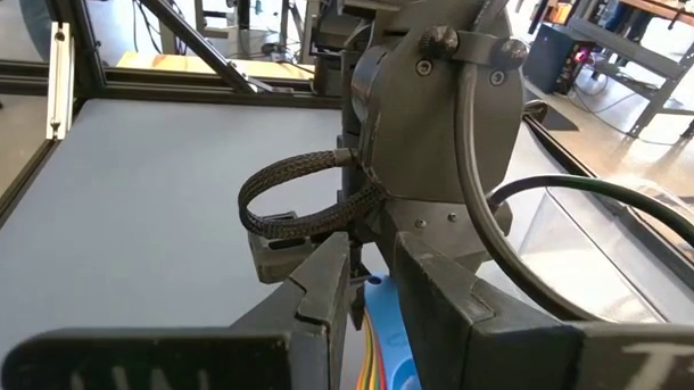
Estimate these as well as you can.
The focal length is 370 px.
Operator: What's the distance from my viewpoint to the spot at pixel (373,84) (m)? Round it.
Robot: 0.14 m
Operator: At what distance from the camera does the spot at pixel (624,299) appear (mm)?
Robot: 388 mm
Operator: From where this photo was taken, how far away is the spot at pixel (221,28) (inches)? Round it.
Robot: 126 in
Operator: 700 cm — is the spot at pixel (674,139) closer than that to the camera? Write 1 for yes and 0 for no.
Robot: 1
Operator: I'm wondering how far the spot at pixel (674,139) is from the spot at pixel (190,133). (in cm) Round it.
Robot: 420 cm
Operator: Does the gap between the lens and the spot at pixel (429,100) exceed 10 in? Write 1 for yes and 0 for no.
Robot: 0
